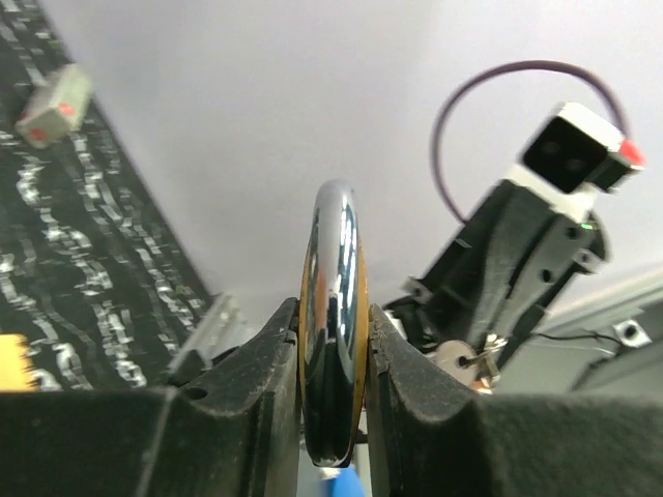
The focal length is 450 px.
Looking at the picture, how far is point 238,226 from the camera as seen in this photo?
2.591 feet

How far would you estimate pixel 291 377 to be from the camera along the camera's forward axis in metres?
0.080

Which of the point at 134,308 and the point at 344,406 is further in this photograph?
the point at 134,308

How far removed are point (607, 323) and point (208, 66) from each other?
0.809 meters

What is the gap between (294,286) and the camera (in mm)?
828

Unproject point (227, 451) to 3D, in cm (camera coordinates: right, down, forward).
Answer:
(-1.1, 2.1, 4.6)

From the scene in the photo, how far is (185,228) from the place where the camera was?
78.3cm

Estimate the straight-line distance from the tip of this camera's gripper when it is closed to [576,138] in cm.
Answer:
19.8

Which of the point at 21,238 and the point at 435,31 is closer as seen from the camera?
the point at 21,238

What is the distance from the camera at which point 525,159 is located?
28.2 cm

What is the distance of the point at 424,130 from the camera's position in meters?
0.717

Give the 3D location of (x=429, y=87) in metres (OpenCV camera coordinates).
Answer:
(0.153, -0.250, 0.694)

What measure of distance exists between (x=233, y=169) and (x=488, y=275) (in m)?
0.597

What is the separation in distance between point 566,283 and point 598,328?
0.623m

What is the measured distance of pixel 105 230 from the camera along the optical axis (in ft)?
1.927

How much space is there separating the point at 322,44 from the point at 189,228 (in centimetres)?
37.8

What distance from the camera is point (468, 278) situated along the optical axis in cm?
26.7

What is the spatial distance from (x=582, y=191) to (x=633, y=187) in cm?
57.5

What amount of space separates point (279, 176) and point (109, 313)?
34.7 cm

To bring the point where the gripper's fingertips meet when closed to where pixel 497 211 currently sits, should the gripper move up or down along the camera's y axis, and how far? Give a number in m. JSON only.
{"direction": "up", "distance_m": 0.041}

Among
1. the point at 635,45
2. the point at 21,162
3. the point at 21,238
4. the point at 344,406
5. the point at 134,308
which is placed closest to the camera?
the point at 344,406

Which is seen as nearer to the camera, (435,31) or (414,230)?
(435,31)

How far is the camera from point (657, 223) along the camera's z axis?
0.752 m

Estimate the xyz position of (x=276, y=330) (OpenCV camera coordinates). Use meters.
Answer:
(-0.013, 0.020, 0.107)

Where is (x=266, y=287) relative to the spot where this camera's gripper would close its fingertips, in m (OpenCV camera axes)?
(-0.120, 0.053, 0.685)

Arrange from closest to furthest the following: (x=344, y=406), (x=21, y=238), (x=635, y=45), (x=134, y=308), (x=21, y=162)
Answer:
1. (x=344, y=406)
2. (x=21, y=238)
3. (x=21, y=162)
4. (x=134, y=308)
5. (x=635, y=45)

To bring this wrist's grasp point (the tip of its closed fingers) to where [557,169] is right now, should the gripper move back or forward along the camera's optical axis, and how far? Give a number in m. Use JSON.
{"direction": "forward", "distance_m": 0.124}
